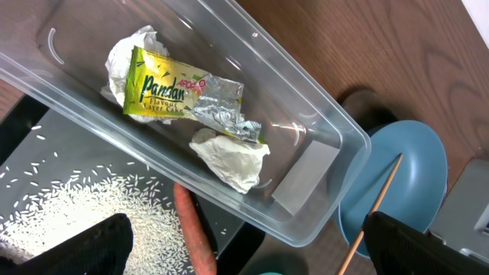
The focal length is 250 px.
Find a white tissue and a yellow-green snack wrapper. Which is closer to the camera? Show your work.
White tissue: at (231, 156), depth ≈ 26.2 cm
Yellow-green snack wrapper: at (165, 83), depth ≈ 22.3 cm
Comparison: 22.3 < 26.2
Closer: yellow-green snack wrapper
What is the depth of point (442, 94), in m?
0.42
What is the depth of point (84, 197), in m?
0.25
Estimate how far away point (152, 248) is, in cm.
28.6
